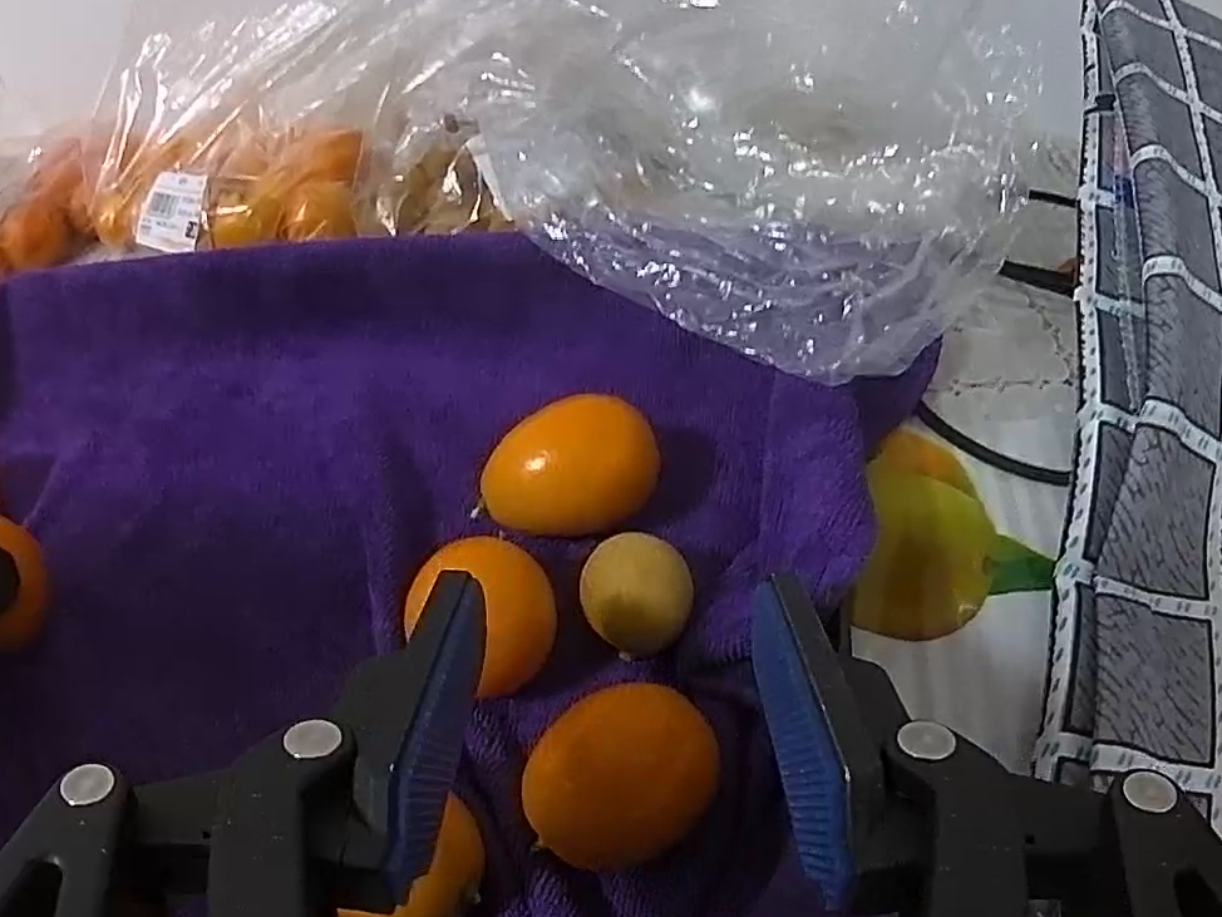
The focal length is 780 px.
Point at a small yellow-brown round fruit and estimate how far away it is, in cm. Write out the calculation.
Position in the image: (635, 586)
Edges: (590, 557), (684, 627)
Apparent size = √((684 − 590)² + (627 − 557)²) = 117 px
True size ≈ 2.4 cm
Depth = focal length × true size ÷ apparent size = 780 × 2.4 ÷ 117 = 16.0 cm
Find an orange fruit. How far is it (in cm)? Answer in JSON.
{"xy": [620, 779], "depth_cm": 11.6}
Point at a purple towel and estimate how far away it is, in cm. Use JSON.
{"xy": [237, 450], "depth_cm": 21.9}
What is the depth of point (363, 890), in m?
0.061
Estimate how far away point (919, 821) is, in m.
0.065
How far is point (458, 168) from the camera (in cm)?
26.3
